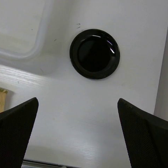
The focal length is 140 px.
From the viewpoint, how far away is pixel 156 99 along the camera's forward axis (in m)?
0.435

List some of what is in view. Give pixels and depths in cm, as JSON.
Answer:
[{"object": "black plate", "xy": [95, 54], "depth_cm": 40.6}]

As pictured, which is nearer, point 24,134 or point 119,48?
point 24,134

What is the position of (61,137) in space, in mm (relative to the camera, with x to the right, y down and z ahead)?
(-63, 151, 385)

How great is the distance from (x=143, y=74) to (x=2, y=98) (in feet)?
1.354

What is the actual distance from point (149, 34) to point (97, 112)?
30.3 centimetres

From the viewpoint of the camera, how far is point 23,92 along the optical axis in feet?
1.235

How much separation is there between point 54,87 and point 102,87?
0.457 ft

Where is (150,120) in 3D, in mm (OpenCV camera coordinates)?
(42, 23, 86)

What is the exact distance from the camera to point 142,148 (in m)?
0.086

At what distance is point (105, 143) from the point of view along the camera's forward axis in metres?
0.403

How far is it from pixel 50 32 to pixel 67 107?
0.223 meters

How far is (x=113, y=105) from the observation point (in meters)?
0.413

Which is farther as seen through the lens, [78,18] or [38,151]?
[78,18]

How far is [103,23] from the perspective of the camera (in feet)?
1.389

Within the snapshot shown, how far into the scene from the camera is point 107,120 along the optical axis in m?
0.408

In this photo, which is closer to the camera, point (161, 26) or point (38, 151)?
point (38, 151)

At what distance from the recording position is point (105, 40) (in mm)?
406
